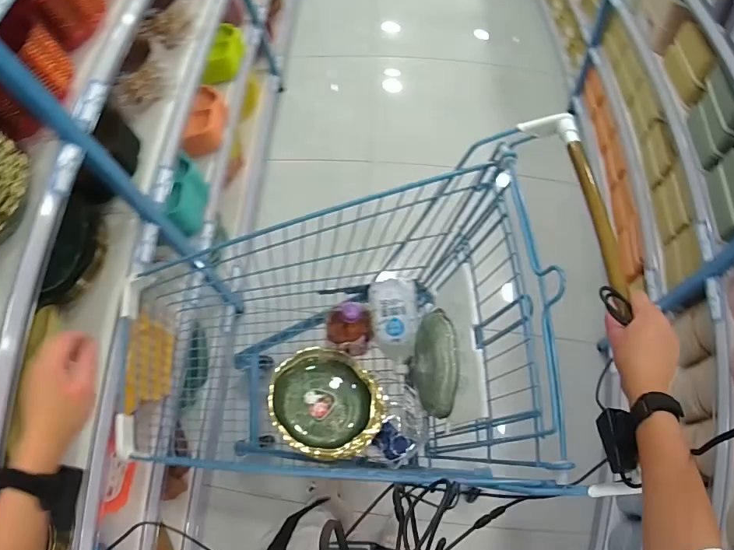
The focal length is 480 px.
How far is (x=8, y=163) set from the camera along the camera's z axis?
0.512m

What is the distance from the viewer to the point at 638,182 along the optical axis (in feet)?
4.149

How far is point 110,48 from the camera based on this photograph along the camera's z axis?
74.4cm

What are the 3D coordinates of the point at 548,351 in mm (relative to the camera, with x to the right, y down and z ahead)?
(236, 86, 580)

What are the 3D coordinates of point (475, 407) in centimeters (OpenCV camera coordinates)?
(18.1, 20.3, 74.0)

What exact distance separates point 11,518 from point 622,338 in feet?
2.163

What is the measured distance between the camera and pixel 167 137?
1018 mm

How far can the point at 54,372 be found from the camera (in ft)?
1.265

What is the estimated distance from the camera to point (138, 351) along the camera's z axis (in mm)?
850

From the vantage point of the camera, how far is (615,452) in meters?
0.442

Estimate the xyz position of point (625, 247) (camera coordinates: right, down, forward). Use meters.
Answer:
(0.819, -0.120, 1.348)

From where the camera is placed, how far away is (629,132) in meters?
1.298

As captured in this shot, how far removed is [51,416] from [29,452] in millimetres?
43

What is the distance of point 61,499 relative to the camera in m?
0.356
